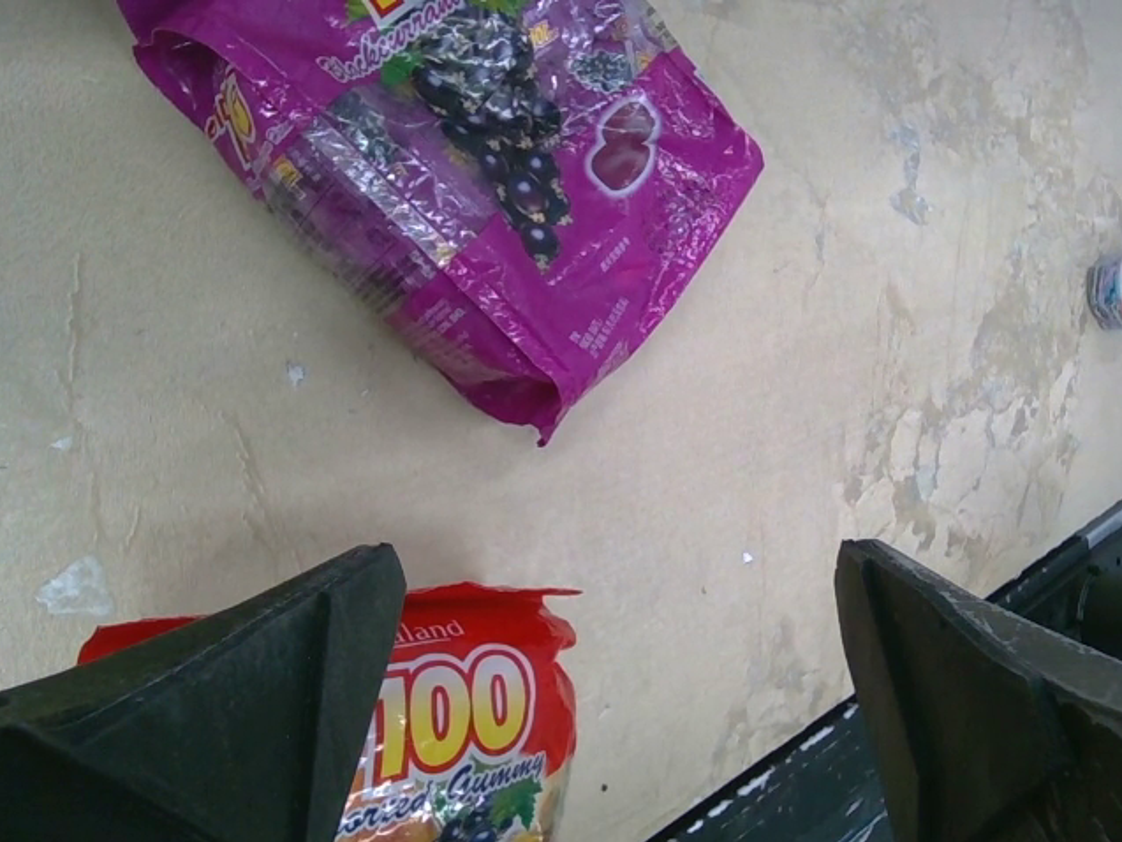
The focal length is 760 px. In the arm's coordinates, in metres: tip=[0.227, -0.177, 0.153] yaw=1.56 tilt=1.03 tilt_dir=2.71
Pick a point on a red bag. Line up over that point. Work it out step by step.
Red bag: pixel (464, 767)
Spot straight below the gripper: (403, 522)
Gap right in the picture ≈ -0.005 m, ignoring height (the point only appears right of the landing spot because of the viewpoint)
Gap up in the picture ≈ -0.060 m
Picture right, in the arm's axes = (cos(yaw), sin(yaw)) = (cos(1.56), sin(1.56)) = (0.011, 1.000)
Picture up, in the arm's axes = (-sin(yaw), cos(yaw)) = (-1.000, 0.011)
Move = gap right × picture right + gap up × picture up = -0.005 × (0.011, 1.000) + (-0.060) × (-1.000, 0.011) = (0.060, -0.006) m
New position = tip + move = (0.227, -0.177) + (0.060, -0.006) = (0.287, -0.183) m
Distance to move = √(0.060² + (-0.006)²) = 0.060 m
Already lined up (within 0.02 m)? 0.060 ≥ 0.02, so no
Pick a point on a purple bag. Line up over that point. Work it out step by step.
Purple bag: pixel (495, 148)
Spot straight below the gripper: (403, 522)
Gap right in the picture ≈ 0.011 m
Gap up in the picture ≈ 0.119 m
Picture right, in the arm's axes = (cos(yaw), sin(yaw)) = (cos(1.56), sin(1.56)) = (0.011, 1.000)
Picture up, in the arm's axes = (-sin(yaw), cos(yaw)) = (-1.000, 0.011)
Move = gap right × picture right + gap up × picture up = 0.011 × (0.011, 1.000) + 0.119 × (-1.000, 0.011) = (-0.119, 0.012) m
New position = tip + move = (0.227, -0.177) + (-0.119, 0.012) = (0.108, -0.165) m
Distance to move = √((-0.119)² + 0.012²) = 0.120 m
Already lined up (within 0.02 m)? 0.120 ≥ 0.02, so no
